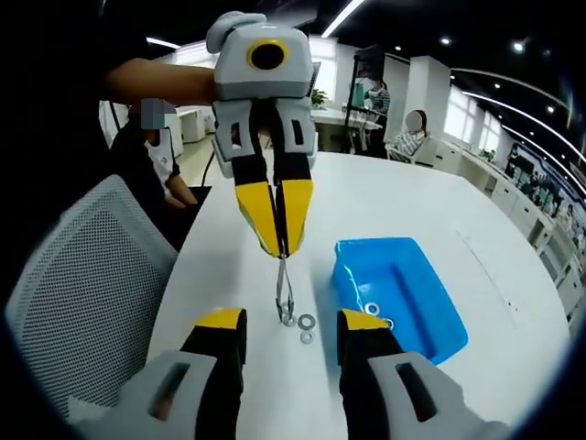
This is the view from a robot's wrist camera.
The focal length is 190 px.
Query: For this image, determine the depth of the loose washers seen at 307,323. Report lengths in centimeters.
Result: 19.3 cm
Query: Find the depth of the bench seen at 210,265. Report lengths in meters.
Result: 0.245 m
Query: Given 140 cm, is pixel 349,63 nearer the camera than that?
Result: no
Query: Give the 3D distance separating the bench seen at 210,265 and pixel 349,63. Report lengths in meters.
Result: 4.513 m
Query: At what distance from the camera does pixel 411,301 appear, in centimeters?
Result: 21.0 cm
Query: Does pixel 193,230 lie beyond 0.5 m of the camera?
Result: no
